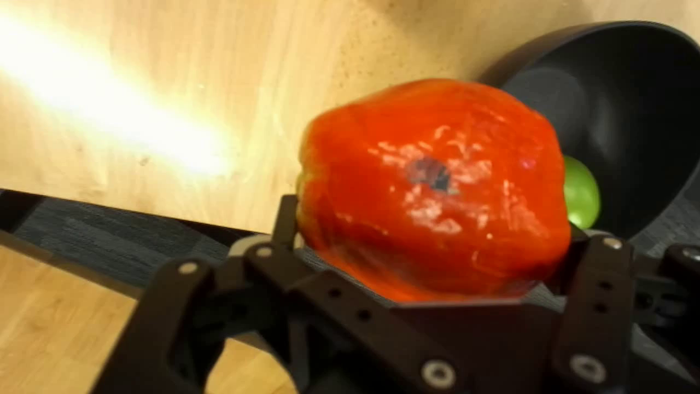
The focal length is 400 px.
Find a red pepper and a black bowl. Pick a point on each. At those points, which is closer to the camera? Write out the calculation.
Red pepper: pixel (431, 214), depth ≈ 11.2 cm
Black bowl: pixel (606, 75), depth ≈ 27.5 cm
Compare the depths: 11.2 < 27.5
Closer to the camera: red pepper
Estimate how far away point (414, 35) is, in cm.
25.4
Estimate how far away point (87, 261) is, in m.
1.35
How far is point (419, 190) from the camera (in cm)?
11.2
